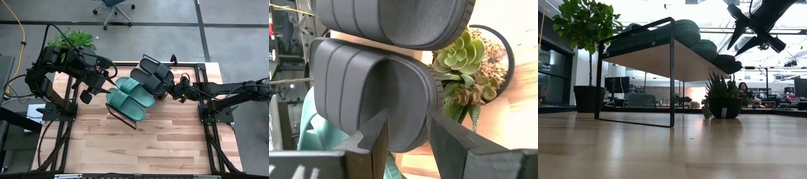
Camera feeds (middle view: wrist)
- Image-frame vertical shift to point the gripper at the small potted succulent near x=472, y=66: up
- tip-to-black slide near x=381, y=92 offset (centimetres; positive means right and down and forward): -2, +0, +3
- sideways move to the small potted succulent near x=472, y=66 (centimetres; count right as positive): +8
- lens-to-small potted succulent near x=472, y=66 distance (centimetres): 19
